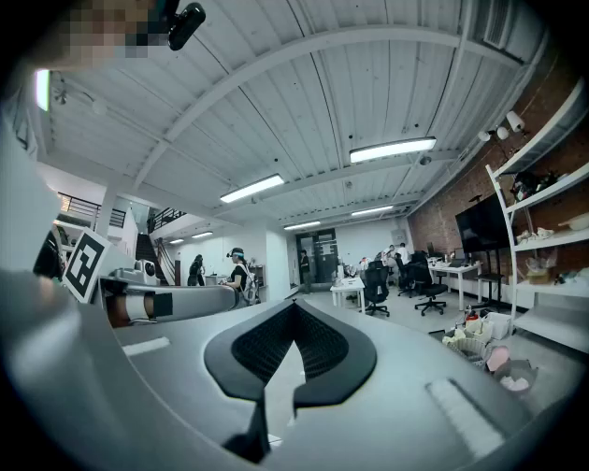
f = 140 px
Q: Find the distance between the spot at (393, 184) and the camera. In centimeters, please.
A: 293
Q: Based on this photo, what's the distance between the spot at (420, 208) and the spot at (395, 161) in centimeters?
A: 272
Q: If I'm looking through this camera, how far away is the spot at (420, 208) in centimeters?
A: 352
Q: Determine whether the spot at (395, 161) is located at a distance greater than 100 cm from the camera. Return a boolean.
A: True
